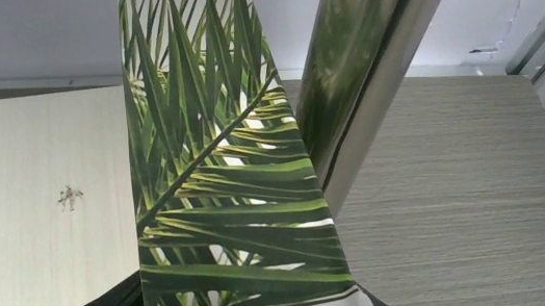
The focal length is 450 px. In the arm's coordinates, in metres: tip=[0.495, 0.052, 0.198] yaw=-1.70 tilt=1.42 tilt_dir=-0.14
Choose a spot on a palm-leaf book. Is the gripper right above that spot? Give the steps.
Palm-leaf book: pixel (229, 196)
Spot straight below the gripper: (239, 275)
Gap right in the image ≈ -0.005 m
Gap up in the image ≈ -0.010 m, after correcting for the viewing angle (in raw pixels, the point is above the landing spot)
Image right, in the arm's axes = (cos(yaw), sin(yaw)) = (cos(-1.70), sin(-1.70)) = (-0.129, -0.992)
Image up, in the arm's axes = (-sin(yaw), cos(yaw)) = (0.992, -0.129)
Move = gap right × image right + gap up × image up = -0.005 × (-0.129, -0.992) + (-0.010) × (0.992, -0.129) = (-0.009, 0.006) m
New position = tip + move = (0.495, 0.052) + (-0.009, 0.006) = (0.486, 0.058) m
Distance to move = √((-0.009)² + 0.006²) = 0.011 m
Lined up (within 0.02 m)? 0.011 < 0.02, so yes
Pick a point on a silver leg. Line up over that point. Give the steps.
Silver leg: pixel (364, 59)
Spot straight below the gripper: (239, 275)
Gap right in the image ≈ 0.021 m
Gap up in the image ≈ 0.012 m
Image right, in the arm's axes = (cos(yaw), sin(yaw)) = (cos(-1.70), sin(-1.70)) = (-0.129, -0.992)
Image up, in the arm's axes = (-sin(yaw), cos(yaw)) = (0.992, -0.129)
Move = gap right × image right + gap up × image up = 0.021 × (-0.129, -0.992) + 0.012 × (0.992, -0.129) = (0.009, -0.022) m
New position = tip + move = (0.495, 0.052) + (0.009, -0.022) = (0.504, 0.030) m
Distance to move = √(0.009² + (-0.022)²) = 0.024 m
Lined up before the move (within 0.02 m)? 0.024 ≥ 0.02, so no
